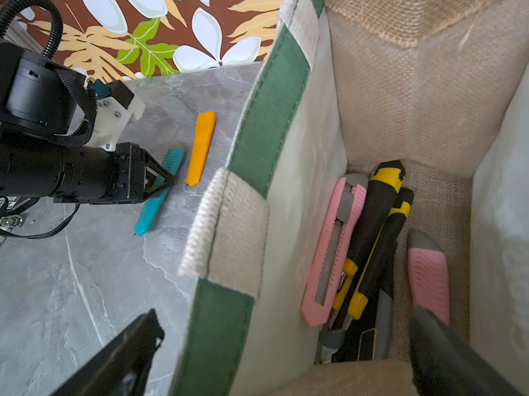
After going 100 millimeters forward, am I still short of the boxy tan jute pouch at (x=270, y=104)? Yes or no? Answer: no
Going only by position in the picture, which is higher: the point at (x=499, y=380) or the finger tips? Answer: the finger tips
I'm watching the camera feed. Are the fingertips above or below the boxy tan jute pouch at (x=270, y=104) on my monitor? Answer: below
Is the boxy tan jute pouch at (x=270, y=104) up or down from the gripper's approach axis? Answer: up
